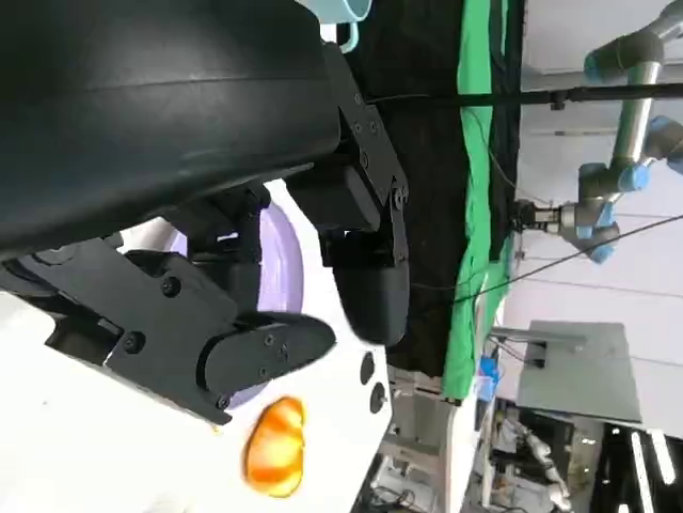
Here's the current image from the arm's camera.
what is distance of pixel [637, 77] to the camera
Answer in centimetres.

approx. 115.6 centimetres

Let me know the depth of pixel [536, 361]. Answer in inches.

approx. 56.4 inches

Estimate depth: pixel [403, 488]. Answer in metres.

approx. 2.245 metres

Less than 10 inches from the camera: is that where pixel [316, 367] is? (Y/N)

N

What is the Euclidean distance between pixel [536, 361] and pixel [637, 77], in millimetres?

approx. 918 millimetres

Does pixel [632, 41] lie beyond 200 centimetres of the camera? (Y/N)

N

